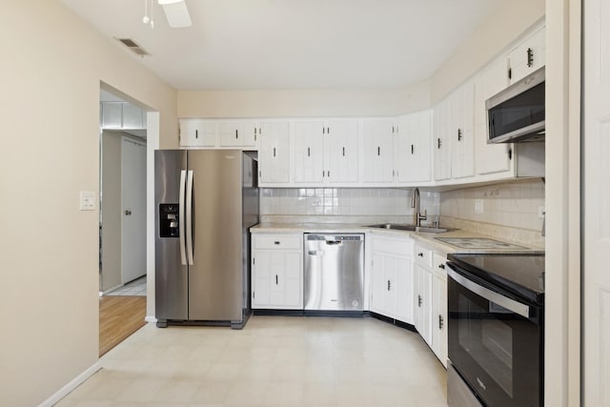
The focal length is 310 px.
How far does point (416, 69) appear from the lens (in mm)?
2945

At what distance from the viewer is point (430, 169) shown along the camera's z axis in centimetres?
313

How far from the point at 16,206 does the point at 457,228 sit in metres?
3.43

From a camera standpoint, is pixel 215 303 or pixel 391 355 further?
pixel 215 303

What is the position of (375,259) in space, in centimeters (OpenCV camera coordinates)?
(70, 56, 315)

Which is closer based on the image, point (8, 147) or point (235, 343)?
point (8, 147)

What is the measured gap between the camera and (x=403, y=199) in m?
3.77

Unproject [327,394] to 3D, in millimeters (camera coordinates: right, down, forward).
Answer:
(142, 1205, 1983)

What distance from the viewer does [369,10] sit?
2.04m

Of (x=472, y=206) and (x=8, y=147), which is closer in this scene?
(x=8, y=147)

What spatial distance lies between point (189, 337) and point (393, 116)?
9.91 ft

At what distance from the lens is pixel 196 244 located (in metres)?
2.96

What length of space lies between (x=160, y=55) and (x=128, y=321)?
256 centimetres

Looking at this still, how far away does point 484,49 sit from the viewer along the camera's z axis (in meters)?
2.16

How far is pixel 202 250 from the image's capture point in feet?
9.71

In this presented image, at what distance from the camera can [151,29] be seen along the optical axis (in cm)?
228

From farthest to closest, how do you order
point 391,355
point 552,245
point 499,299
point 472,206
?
point 472,206
point 391,355
point 499,299
point 552,245

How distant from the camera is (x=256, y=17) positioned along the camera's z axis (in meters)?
2.12

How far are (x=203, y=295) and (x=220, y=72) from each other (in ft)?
7.07

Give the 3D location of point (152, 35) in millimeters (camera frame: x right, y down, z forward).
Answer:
(-1156, -1268, 2371)

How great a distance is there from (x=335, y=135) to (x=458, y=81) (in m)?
1.36

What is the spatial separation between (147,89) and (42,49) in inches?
45.2

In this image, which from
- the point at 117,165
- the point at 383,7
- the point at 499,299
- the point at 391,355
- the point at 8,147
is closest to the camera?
the point at 499,299
